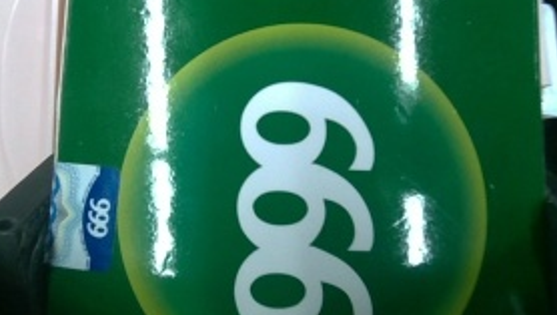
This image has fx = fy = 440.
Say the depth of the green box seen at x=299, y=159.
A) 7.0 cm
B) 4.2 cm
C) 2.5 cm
A)

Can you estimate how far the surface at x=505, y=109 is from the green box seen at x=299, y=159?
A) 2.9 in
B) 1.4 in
B)

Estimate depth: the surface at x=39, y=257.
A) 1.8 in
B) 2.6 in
B)

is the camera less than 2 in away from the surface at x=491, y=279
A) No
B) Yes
A)

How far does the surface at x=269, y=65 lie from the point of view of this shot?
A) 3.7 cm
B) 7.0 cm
B)

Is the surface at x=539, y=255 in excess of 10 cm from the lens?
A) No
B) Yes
A)

